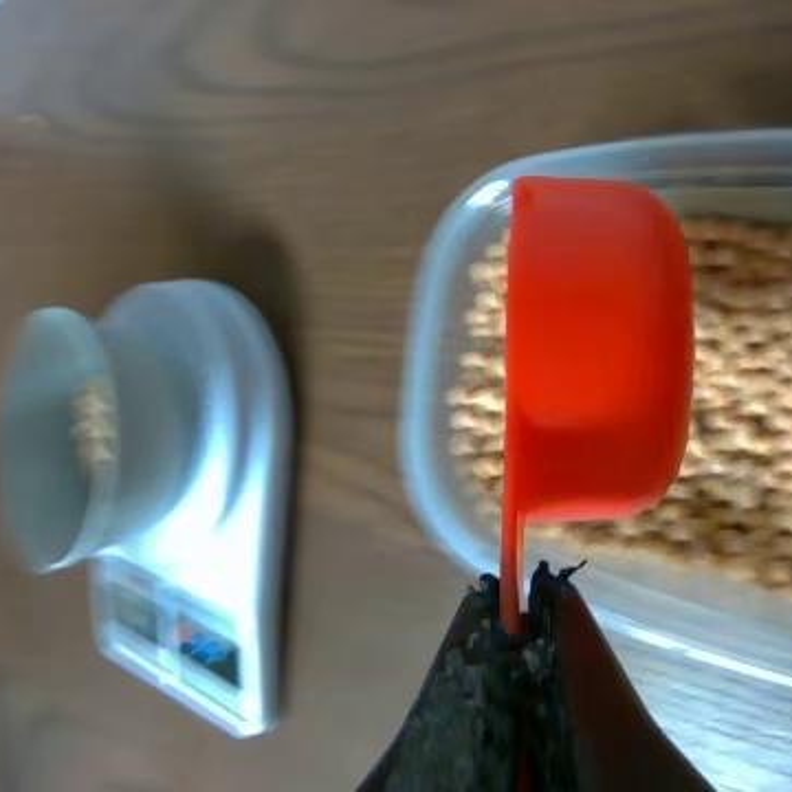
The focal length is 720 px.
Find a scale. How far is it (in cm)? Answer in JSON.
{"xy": [159, 507], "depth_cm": 32.6}
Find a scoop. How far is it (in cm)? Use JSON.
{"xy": [599, 337], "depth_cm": 10.6}
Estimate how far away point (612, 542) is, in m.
0.19
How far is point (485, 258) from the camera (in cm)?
20.8
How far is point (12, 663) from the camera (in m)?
0.54
